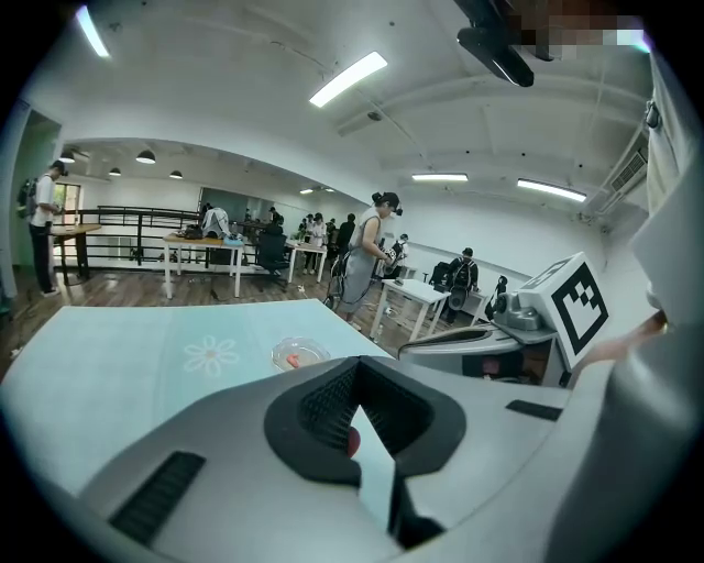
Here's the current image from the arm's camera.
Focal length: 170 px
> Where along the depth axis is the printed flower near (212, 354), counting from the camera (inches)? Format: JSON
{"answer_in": 13.4}
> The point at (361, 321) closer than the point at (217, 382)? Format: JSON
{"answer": false}
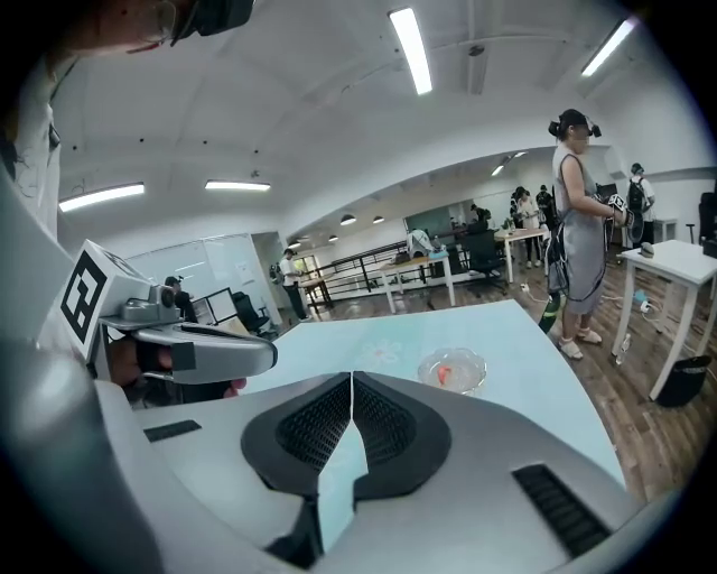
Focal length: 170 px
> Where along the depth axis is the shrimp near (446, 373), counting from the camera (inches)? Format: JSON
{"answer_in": 14.0}
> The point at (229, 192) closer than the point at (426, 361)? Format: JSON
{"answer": false}
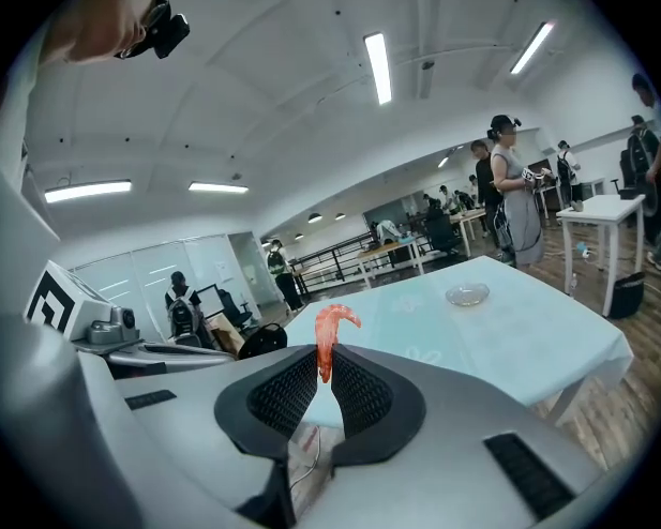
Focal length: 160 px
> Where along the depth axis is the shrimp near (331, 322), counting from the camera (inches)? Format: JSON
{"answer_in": 4.3}
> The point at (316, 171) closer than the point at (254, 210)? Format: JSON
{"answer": true}
